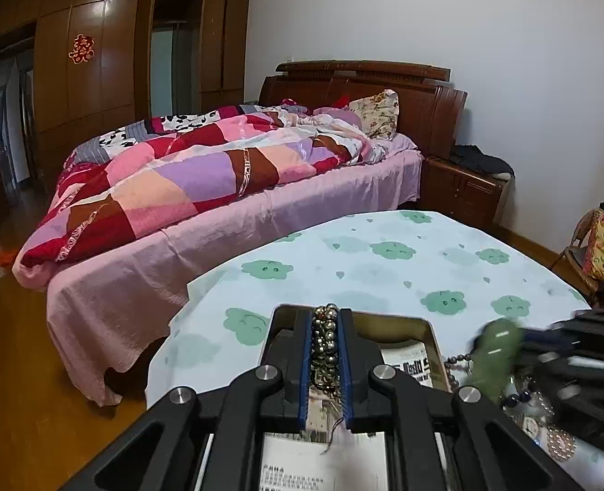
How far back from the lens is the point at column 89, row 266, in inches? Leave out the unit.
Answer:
22
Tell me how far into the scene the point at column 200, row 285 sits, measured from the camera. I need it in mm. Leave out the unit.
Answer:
364
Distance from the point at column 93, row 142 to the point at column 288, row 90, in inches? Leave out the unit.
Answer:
69
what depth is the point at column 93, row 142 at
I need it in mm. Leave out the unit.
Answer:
1346
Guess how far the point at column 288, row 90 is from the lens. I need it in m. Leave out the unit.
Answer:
2.34
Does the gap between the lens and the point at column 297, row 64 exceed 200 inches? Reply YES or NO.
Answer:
NO
